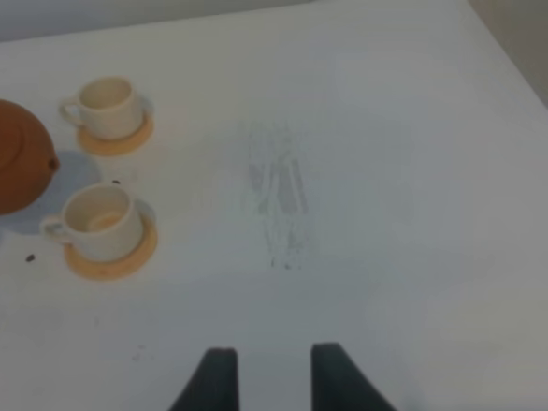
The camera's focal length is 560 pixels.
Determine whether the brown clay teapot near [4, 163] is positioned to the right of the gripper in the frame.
No

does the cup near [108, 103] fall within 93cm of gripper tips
Yes

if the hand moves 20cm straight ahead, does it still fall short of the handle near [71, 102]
Yes

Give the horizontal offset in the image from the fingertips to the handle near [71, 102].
Left by 6.3in

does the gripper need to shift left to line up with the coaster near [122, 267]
Yes

